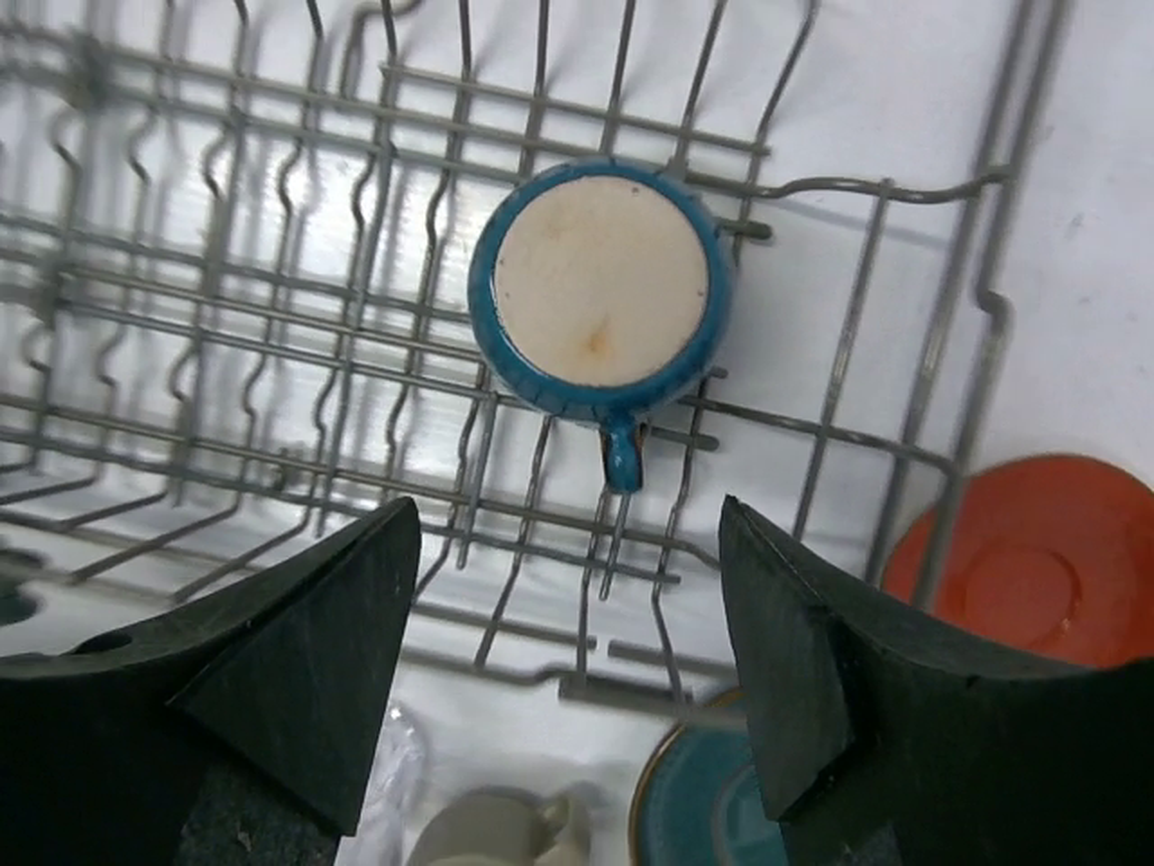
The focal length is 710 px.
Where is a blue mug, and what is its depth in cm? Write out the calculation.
Location: (603, 266)
Endpoints: (534, 406), (667, 175)
Size in the image = sqrt((667 - 534)**2 + (406 - 175)**2) = 267 px
True size ~ 8.0 cm
Distance from the camera = focal length * true size / size in the image = 710 * 8.0 / 267 = 21.3 cm
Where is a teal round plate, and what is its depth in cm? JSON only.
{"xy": [695, 816], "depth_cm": 29.8}
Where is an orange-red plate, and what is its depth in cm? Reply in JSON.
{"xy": [1052, 551], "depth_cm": 27.5}
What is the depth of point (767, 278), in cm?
27.6
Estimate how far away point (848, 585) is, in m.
0.10
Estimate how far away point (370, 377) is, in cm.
28.3
